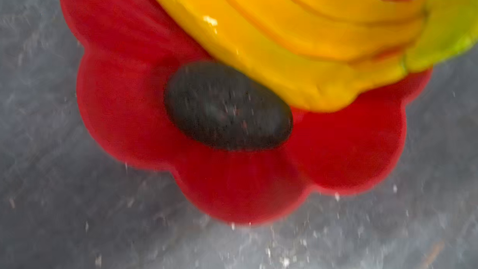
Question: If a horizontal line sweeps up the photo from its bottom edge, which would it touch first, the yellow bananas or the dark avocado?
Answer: the dark avocado

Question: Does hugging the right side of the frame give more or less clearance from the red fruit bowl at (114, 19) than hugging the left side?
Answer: more

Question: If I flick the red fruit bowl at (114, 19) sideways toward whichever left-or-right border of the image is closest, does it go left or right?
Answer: left

